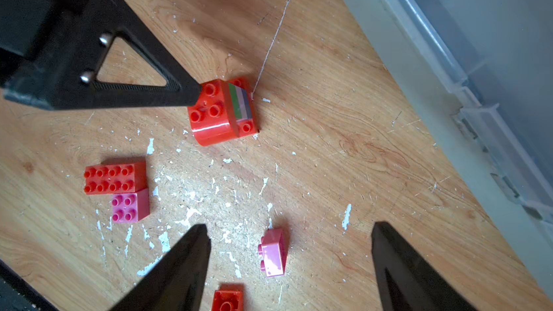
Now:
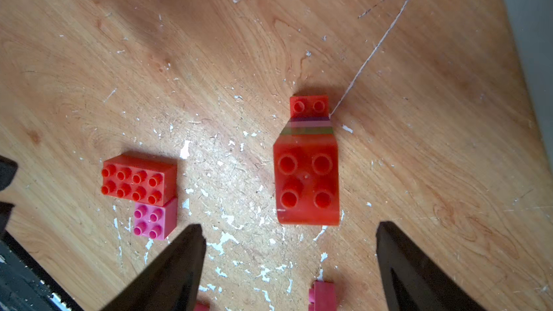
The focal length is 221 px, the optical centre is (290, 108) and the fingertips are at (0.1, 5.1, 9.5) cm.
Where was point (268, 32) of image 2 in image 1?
[200, 46]
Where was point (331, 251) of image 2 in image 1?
[274, 200]
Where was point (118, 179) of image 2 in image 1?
[98, 177]
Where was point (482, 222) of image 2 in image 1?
[376, 145]
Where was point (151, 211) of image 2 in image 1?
[126, 197]
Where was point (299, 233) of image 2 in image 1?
[247, 191]
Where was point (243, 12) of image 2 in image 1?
[181, 37]
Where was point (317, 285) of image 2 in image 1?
[268, 233]
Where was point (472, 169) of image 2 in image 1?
[357, 107]
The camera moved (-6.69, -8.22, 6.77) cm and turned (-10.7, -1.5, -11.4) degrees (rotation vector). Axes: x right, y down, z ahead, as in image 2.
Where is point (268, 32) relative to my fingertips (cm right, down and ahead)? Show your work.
Same point in image 1: (200, 46)
Lens distortion: small
With the camera's turn undone = (200, 46) rotated by (10.7, 1.5, 11.4) degrees = (219, -18)
Shift in y = -18 - 32 = -50 px
Pixels from centre = -18 - 108 = -126 px
Depth = (focal length * move down - pixels from centre * move ahead) / shift = (221 * (-8.22) - (-126) * 6.77) / (-50) = (-1816.62 - (-853.02)) / (-50) = -963.6 / (-50) = 19.3 cm
Right of the camera ~ -1.9 cm
Down from the camera ~ -6.2 cm
From the fingertips = (right, down, depth) - fingertips = (-1.9, -6.2, 19.3) - (0.1, 5.1, 9.5) = (-2.0, -11.3, 9.8) cm
Between the fingers? no
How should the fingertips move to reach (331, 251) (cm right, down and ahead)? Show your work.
Same point in image 1: (274, 200)
Lens distortion: small
With the camera's turn undone = (274, 200) rotated by (10.7, 1.5, 11.4) degrees = (268, 151)
Shift in y = 151 - 251 = -100 px
Pixels from centre = 151 - 108 = 43 px
Depth = (focal length * move down - pixels from centre * move ahead) / shift = (221 * (-8.22) - 43 * 6.77) / (-100) = (-1816.62 - 291.11) / (-100) = -2107.73 / (-100) = 21.1 cm
Right of the camera ~ 3.9 cm
Down from the camera ~ 12.7 cm
From the fingertips = (right, down, depth) - fingertips = (3.9, 12.7, 21.1) - (0.1, 5.1, 9.5) = (3.8, 7.6, 11.6) cm
Between the fingers? no
